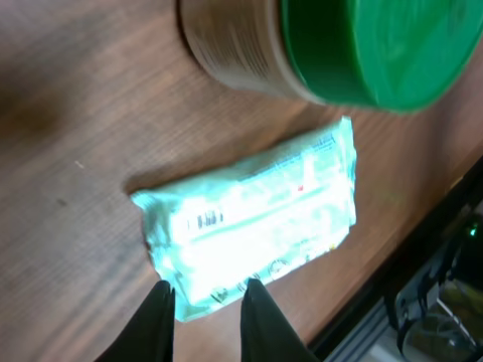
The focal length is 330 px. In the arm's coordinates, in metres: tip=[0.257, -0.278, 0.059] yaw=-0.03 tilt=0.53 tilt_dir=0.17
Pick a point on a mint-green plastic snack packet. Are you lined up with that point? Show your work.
Mint-green plastic snack packet: pixel (245, 220)
Spot straight below the gripper: (126, 208)
Error right in the picture ≈ 0.053 m
Error up in the picture ≈ -0.009 m
Picture right, in the arm's axes = (cos(yaw), sin(yaw)) = (cos(-0.03), sin(-0.03)) = (1.000, -0.030)
Picture up, in the arm's axes = (-sin(yaw), cos(yaw)) = (0.030, 1.000)
Move = error right × picture right + error up × picture up = 0.053 × (1.000, -0.030) + (-0.009) × (0.030, 1.000) = (0.053, -0.011) m
Goal = tip + move = (0.257, -0.278) + (0.053, -0.011) = (0.310, -0.289) m
Distance to move = √(0.053² + (-0.011)²) = 0.054 m
Lined up (within 0.02 m)? 0.054 ≥ 0.02, so no
